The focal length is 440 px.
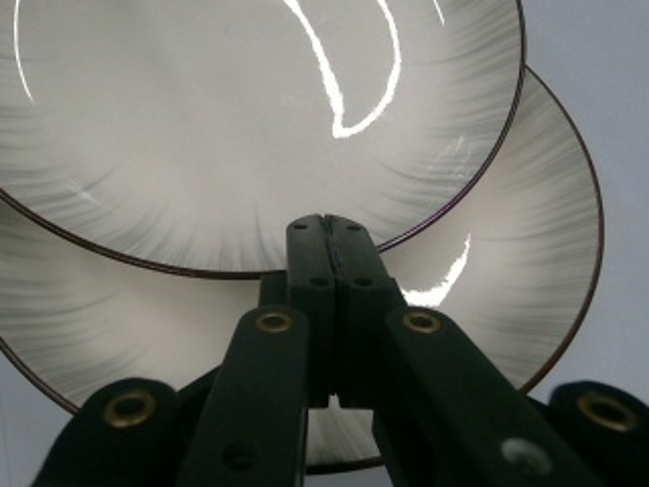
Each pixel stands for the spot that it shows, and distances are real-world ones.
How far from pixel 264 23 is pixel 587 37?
0.591ft

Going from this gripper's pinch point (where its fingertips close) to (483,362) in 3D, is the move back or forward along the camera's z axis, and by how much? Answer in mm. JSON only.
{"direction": "back", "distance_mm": 50}

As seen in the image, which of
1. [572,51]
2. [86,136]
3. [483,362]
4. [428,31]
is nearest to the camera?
[483,362]

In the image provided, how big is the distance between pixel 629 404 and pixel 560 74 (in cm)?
21.1

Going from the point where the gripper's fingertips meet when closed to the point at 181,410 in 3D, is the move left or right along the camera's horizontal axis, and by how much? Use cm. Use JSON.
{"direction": "left", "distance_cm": 1.9}

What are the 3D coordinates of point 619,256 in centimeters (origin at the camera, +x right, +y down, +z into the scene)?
(10.7, 0.5, 17.0)

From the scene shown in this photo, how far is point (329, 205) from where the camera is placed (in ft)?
0.521

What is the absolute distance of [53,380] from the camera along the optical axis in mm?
91

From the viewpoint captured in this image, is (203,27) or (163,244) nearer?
(163,244)

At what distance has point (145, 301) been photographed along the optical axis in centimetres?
12.9

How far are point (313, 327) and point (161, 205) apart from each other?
0.309 ft

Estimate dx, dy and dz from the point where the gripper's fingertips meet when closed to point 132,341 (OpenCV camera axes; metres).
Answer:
(-0.054, 0.019, 0.008)

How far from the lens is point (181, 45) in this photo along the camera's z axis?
0.166 meters

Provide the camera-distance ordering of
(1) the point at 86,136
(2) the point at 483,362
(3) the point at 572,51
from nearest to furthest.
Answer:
(2) the point at 483,362 < (1) the point at 86,136 < (3) the point at 572,51

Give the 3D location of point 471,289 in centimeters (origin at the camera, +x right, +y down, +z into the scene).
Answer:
(4.4, 1.4, 13.7)

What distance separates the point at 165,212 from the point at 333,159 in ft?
0.216

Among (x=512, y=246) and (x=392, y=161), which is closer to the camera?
(x=512, y=246)

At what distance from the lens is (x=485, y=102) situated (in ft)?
0.526

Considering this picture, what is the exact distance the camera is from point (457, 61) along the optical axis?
0.169m

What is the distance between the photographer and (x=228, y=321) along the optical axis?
0.434 ft

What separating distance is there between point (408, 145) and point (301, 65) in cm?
5.5

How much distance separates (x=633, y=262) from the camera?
169 mm

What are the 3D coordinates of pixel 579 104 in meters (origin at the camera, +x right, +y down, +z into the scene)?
(0.118, -0.065, 0.215)

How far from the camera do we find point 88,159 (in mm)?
146

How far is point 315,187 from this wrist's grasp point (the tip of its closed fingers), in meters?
0.058

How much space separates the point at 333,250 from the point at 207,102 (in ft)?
0.351

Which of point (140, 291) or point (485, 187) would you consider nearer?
point (140, 291)
